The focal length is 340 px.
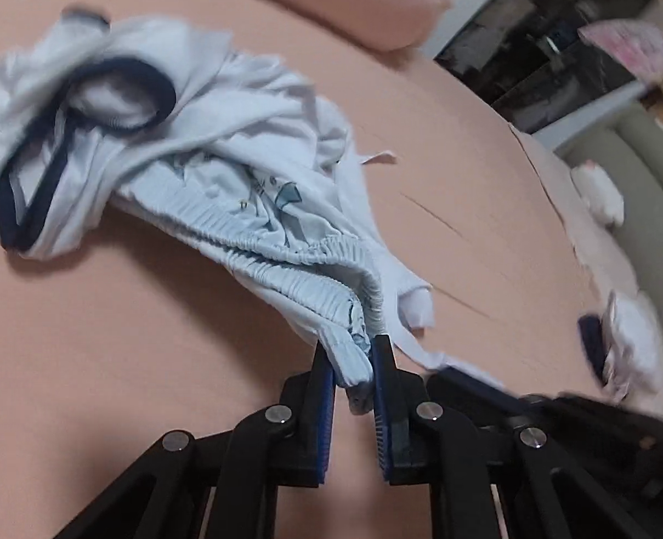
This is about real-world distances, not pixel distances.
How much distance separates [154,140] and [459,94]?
80.7 cm

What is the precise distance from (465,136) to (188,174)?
511 millimetres

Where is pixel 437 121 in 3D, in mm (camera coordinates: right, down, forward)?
(155, -220, 453)

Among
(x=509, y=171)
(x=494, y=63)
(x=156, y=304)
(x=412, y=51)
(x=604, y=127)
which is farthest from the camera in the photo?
(x=494, y=63)

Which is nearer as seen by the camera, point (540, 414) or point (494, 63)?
point (540, 414)

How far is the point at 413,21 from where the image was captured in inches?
18.62

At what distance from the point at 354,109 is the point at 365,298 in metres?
0.26

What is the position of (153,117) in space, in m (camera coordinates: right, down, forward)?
(-0.066, -0.055, 0.103)

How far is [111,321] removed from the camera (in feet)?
0.36

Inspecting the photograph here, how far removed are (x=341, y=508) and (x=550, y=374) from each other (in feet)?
0.90

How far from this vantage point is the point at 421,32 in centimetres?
49.7

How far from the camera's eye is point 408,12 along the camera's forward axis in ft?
1.51

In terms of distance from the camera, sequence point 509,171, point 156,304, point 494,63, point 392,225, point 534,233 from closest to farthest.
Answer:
point 156,304 → point 392,225 → point 534,233 → point 509,171 → point 494,63

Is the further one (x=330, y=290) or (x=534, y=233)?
(x=534, y=233)

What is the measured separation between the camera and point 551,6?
1.08m

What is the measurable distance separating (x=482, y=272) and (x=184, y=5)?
41.0 cm

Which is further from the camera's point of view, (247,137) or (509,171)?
(509,171)

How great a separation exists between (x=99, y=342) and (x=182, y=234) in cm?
5.2

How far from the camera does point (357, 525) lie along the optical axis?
0.392ft

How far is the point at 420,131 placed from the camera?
1.269 feet

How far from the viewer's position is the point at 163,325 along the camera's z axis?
12.1 centimetres

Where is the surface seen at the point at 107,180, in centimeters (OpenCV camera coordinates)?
(-8.2, -3.2, 10.1)

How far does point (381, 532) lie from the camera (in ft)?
0.40
